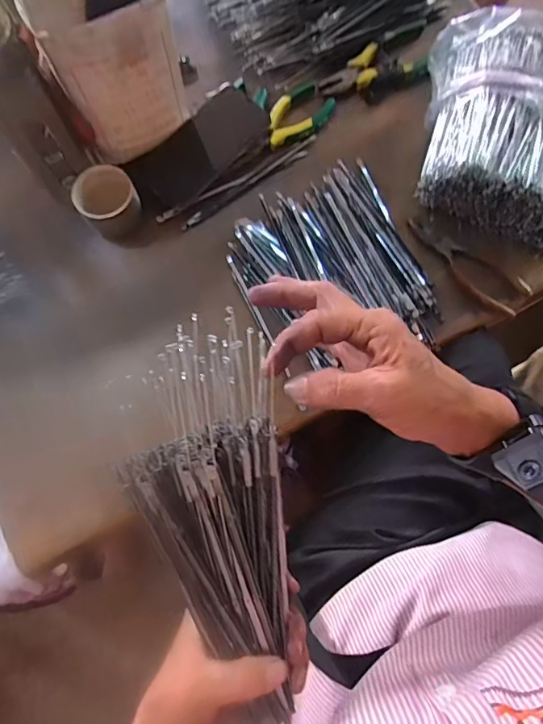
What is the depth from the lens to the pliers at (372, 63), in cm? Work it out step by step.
Edge pixels: (318, 82), (422, 32)
Actual span across the view ≈ 14.2 cm
Span in the image = √((422 - 318)² + (82 - 32)²) = 115 px
Focal length ≈ 460 px
Depth = focal length × actual span / span in the image = 460 × 14.2 / 115 = 56.8 cm
